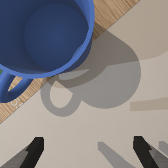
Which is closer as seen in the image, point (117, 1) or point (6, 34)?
point (6, 34)

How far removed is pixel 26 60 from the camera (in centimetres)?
15.4

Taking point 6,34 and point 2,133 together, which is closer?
point 6,34

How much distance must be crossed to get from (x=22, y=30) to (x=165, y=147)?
23.2 centimetres

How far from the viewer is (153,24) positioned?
173 millimetres

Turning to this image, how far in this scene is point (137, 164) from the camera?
19.5cm

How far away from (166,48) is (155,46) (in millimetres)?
14

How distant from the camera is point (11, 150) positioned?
19.8 centimetres

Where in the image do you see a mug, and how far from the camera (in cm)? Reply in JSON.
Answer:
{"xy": [33, 39], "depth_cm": 17.6}

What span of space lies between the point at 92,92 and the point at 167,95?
0.317ft

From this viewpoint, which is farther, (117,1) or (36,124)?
(36,124)

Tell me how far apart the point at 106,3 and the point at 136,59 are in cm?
7.6

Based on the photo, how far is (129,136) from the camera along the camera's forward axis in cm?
19.0

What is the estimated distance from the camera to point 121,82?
0.182 metres

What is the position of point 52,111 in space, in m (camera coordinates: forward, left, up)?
(0.190, 0.041, -0.036)

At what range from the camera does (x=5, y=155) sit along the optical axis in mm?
199

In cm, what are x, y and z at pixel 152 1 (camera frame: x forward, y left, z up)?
(17.0, -8.1, 9.8)

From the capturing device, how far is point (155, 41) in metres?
0.175
